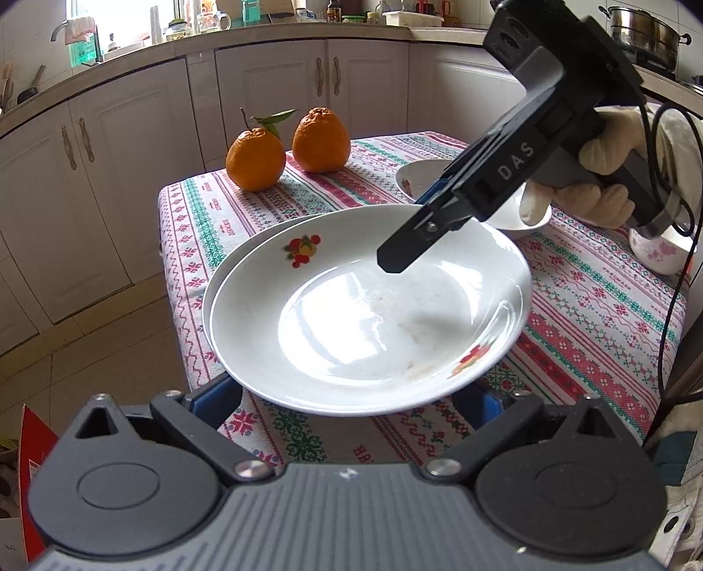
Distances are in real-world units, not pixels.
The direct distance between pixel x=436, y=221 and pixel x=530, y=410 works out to 9 cm.
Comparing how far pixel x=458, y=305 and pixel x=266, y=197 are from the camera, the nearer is pixel x=458, y=305.
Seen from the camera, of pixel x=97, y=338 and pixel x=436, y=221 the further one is pixel x=97, y=338.
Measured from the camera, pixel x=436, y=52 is 93 cm away.
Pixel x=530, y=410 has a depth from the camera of 8 cm.
